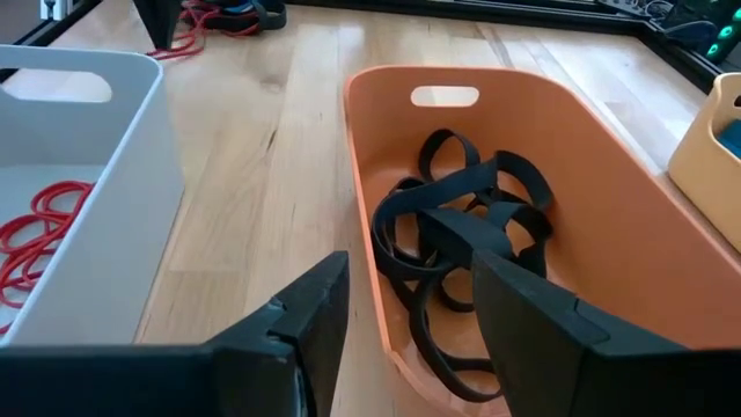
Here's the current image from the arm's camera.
Is it at most 400 millimetres in a straight line from the gripper's fingertips to the white basket at (101, 143)? True or false?
=> true
In the photo, does the white basket at (101, 143) lie right or left of the orange basket at (633, 255)?
=> left
Picture-wise, is the orange basket at (633, 255) up or down from the white basket at (101, 143)?
=> down
Would the fingertips overshoot the orange basket at (633, 255) if the gripper advanced 100 millimetres? True or false?
=> true
